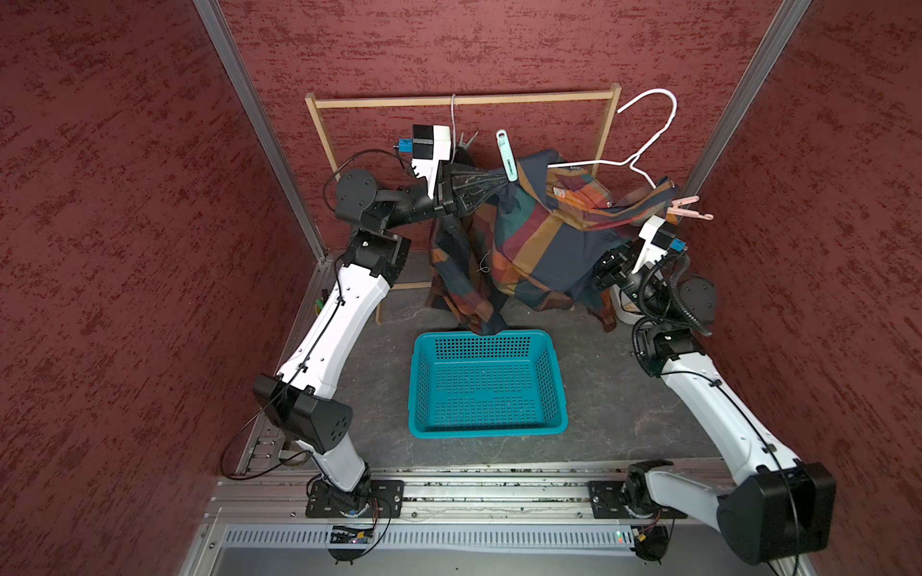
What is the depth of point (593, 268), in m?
0.620
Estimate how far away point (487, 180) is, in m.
0.480
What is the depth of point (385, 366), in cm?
95.9
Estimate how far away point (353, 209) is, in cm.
43.7
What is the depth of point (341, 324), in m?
0.467
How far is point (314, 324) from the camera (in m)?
0.469
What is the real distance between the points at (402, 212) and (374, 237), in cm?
5.9
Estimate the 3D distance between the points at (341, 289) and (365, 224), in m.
0.104
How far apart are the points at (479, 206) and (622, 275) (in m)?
0.257
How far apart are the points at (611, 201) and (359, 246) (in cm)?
40.0
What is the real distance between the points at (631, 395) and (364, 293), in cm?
76.0
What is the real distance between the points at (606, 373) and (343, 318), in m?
0.750
